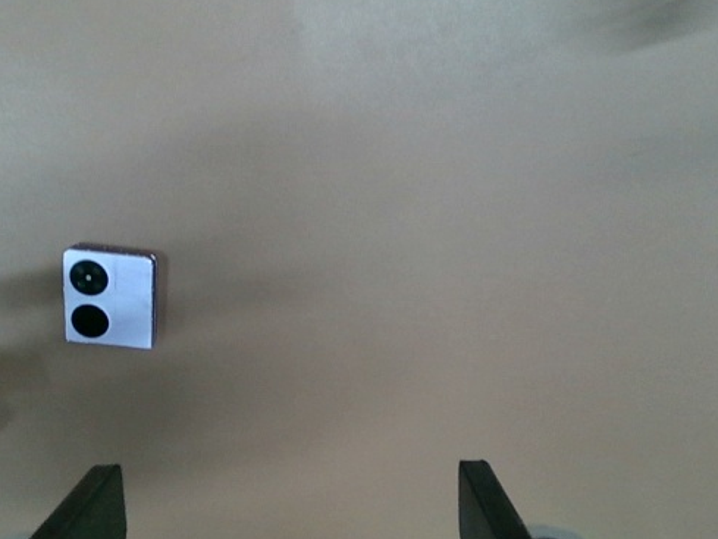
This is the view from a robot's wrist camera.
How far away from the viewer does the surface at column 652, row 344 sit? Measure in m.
I'd estimate 0.525 m.
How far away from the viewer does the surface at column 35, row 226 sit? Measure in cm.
Its depth is about 45.9 cm.
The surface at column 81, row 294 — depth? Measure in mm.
462 mm from the camera.
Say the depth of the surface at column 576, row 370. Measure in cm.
It's about 53.0 cm away.
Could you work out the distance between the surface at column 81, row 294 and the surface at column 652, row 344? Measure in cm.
About 50.2 cm, straight-line.
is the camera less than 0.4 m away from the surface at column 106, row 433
no
